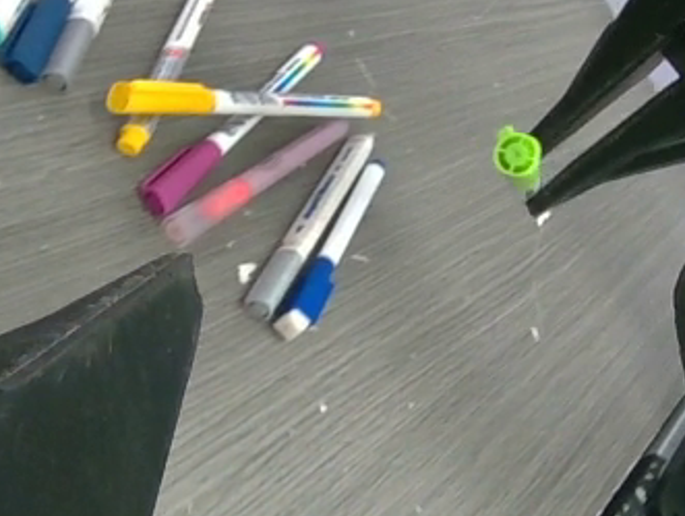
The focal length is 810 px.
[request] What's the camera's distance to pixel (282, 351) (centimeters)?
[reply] 33.4
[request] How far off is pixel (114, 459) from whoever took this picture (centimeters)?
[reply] 11.9
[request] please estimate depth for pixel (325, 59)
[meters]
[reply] 0.419
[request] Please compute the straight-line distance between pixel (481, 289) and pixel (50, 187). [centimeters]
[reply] 22.3
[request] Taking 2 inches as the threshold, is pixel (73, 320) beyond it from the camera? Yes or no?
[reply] yes
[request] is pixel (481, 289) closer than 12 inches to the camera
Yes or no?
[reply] no
